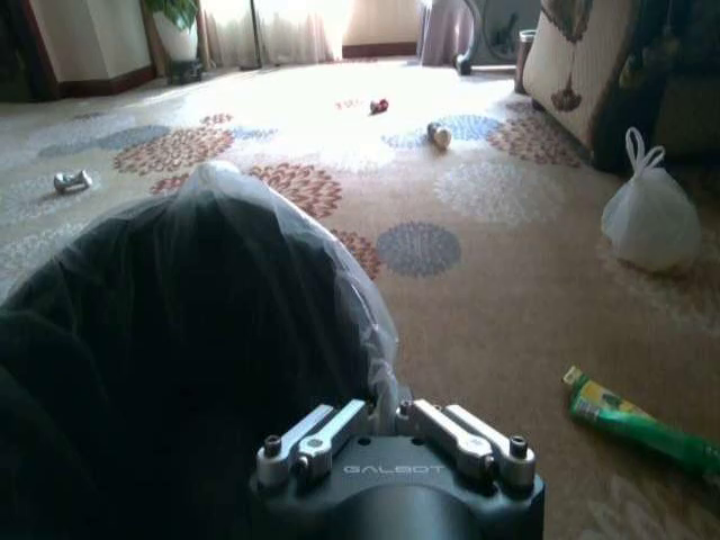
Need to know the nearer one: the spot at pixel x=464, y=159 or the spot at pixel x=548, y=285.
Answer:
The spot at pixel x=548, y=285.
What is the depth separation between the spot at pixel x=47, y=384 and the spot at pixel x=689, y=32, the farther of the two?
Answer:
37.4 inches.
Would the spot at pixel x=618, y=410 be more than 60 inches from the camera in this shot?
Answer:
No.
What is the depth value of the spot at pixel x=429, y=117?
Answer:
77.4 inches.
